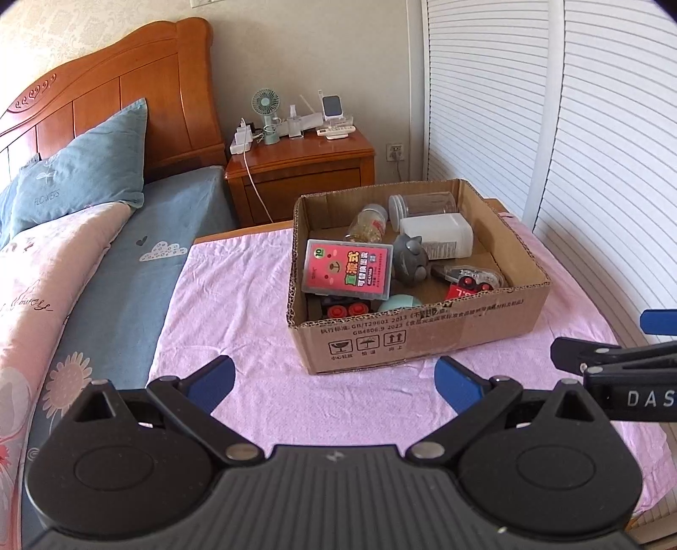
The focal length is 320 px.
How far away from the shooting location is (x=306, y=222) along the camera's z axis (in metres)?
0.455

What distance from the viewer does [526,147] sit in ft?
2.095

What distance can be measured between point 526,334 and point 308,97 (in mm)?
1189

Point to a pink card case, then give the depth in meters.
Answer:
(347, 267), 0.310 meters

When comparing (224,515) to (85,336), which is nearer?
(224,515)

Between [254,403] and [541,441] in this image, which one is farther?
[254,403]

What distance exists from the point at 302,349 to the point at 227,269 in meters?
0.226

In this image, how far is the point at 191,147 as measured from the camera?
986mm

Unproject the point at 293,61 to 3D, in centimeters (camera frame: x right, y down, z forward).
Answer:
(-16.0, -86.7, 100.4)

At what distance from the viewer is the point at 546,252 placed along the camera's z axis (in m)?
0.399

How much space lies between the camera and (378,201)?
1.466ft

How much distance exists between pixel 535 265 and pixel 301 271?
24.9 cm

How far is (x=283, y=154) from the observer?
0.941 metres

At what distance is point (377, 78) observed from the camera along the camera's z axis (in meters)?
1.098

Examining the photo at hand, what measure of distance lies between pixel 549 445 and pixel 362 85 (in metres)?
1.363

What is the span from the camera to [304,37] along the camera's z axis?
944mm

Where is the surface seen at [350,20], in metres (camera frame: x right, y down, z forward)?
(0.064, -1.036, 0.914)

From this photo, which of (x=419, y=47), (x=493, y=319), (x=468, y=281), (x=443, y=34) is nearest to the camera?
(x=493, y=319)
